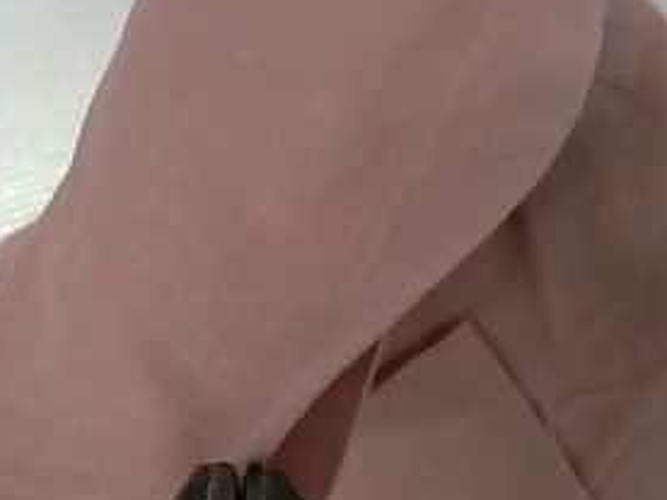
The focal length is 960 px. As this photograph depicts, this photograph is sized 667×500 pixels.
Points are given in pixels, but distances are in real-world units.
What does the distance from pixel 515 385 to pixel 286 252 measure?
0.264ft

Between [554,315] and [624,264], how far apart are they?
0.069 ft

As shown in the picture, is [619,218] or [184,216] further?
[619,218]

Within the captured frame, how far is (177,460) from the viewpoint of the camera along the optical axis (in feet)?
0.68

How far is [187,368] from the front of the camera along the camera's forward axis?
0.674ft

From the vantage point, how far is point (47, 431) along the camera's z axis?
0.21 metres

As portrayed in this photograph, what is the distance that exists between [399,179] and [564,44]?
48 mm

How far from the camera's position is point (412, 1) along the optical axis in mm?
219

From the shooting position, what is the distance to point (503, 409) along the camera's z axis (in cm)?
25.0

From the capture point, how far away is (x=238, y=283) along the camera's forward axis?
0.21m

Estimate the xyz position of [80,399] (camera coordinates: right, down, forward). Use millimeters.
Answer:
(-57, 34, 210)

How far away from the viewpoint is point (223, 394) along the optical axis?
20.5cm

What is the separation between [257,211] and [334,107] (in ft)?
0.09

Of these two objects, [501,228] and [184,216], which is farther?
[501,228]

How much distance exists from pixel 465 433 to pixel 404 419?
0.02m

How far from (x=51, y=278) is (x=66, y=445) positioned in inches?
1.51

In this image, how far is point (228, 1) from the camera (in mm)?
218

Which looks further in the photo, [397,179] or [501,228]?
[501,228]

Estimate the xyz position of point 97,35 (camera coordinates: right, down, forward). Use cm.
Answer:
(-6.3, -5.6, 25.4)

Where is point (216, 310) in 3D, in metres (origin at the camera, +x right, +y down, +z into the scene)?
(-0.026, 0.013, 0.206)

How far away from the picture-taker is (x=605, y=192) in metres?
0.25
